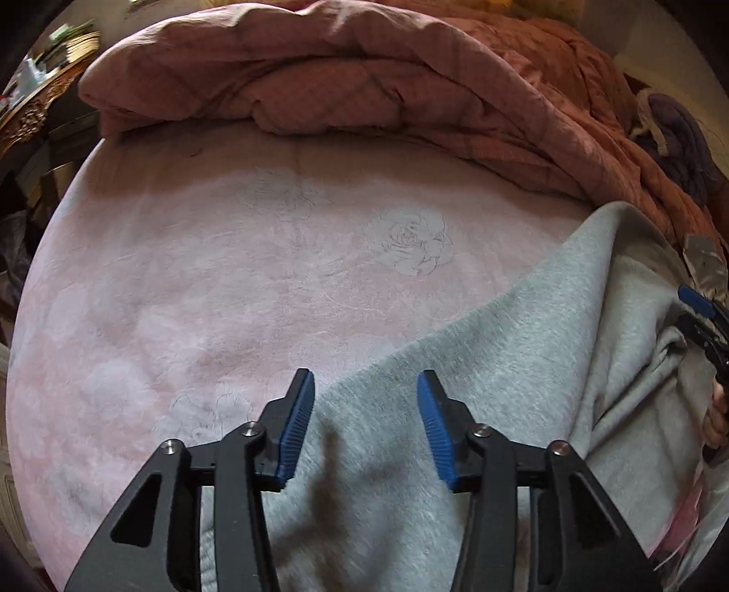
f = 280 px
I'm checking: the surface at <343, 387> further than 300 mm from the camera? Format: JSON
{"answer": false}
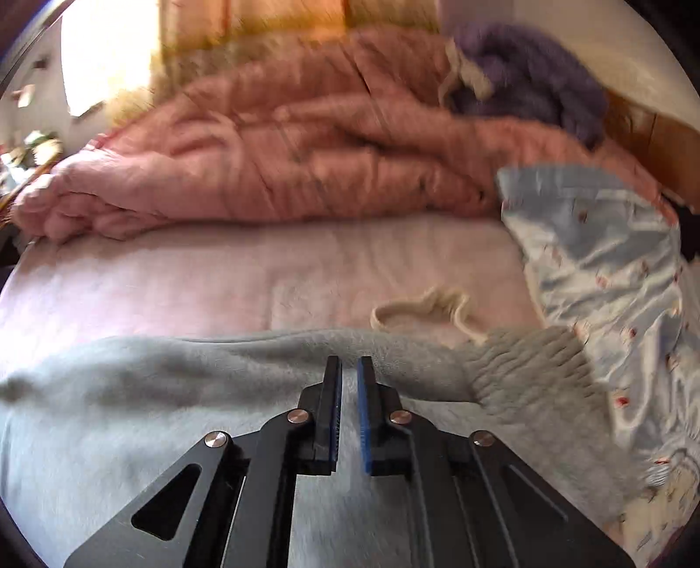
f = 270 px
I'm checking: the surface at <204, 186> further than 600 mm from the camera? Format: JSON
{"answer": false}
